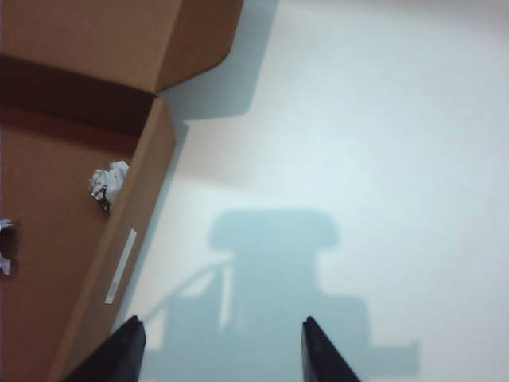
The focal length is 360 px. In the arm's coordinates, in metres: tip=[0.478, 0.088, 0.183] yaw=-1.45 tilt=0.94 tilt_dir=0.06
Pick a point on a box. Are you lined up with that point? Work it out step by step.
Box: at (56, 119)
Spot straight below the gripper: (225, 335)
Offset right in the picture ≈ -0.133 m
Offset up in the picture ≈ 0.144 m
Picture right, in the arm's axes = (cos(yaw), sin(yaw)) = (cos(-1.45), sin(-1.45)) = (0.121, -0.993)
Picture up, in the arm's axes = (-sin(yaw), cos(yaw)) = (0.993, 0.121)
Move = offset right * picture right + offset up * picture up = -0.133 * (0.121, -0.993) + 0.144 * (0.993, 0.121) = (0.127, 0.149) m
Target = tip + move = (0.478, 0.088) + (0.127, 0.149) = (0.605, 0.237) m
Distance to move = sqrt(0.127^2 + 0.149^2) = 0.196 m
Lined up (within 0.02 m)? 0.196 >= 0.02, so no
